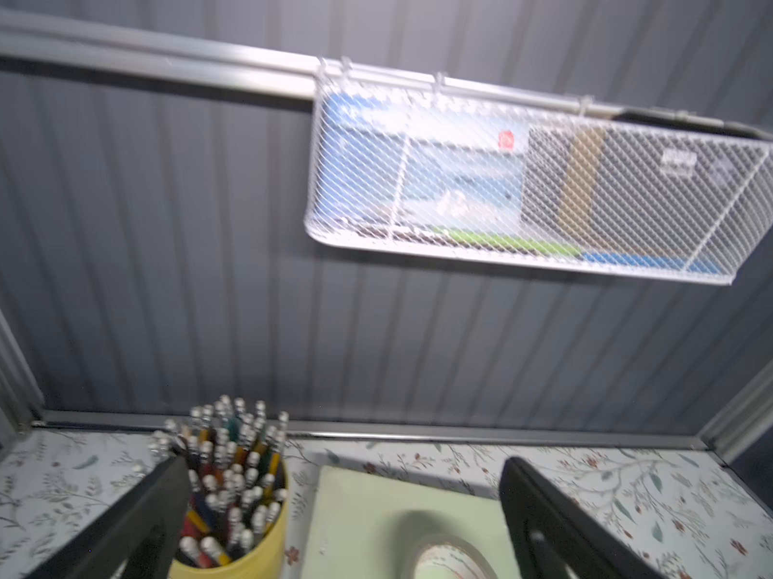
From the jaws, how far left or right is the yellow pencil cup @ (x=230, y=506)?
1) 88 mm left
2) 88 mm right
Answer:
1
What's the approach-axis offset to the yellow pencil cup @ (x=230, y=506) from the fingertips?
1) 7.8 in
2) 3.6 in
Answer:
2
